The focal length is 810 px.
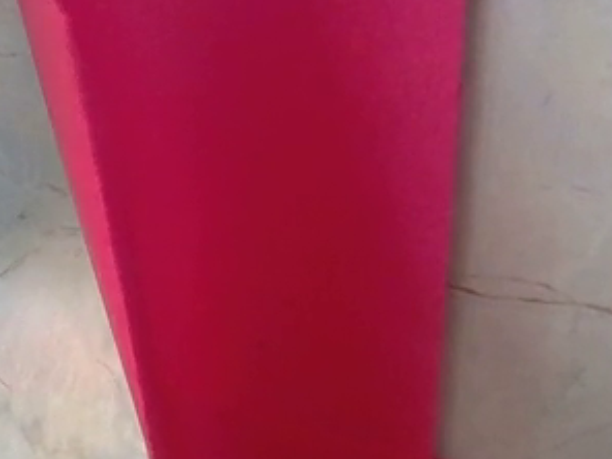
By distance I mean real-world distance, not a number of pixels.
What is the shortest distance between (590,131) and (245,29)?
47 mm

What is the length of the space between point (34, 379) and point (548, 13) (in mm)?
101

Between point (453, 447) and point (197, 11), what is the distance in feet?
0.223

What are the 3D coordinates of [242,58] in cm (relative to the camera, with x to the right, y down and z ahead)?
(-0.9, -2.3, 11.0)

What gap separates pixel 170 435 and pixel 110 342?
1.15 inches

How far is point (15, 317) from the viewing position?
0.479ft

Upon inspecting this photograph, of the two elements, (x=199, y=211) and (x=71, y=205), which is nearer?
(x=199, y=211)

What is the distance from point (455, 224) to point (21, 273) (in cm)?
8.9

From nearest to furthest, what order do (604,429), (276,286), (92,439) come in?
1. (604,429)
2. (276,286)
3. (92,439)

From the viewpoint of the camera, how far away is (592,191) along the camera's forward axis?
8.5 cm

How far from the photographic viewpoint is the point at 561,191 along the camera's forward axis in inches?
3.42

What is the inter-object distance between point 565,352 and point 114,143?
2.69 inches

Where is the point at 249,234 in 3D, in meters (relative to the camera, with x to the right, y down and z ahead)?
(-0.008, 0.001, 0.105)

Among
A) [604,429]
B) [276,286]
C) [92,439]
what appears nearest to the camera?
[604,429]

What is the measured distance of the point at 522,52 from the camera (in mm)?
92

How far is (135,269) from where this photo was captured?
111mm

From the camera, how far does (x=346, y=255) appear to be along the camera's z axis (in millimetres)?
98

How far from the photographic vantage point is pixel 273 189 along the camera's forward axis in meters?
0.104

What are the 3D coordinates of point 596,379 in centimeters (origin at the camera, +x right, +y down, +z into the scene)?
(2.7, 1.4, 8.2)

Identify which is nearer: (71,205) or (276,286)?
(276,286)

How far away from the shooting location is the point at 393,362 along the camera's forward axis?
0.304 ft

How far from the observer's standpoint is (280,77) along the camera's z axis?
106 mm
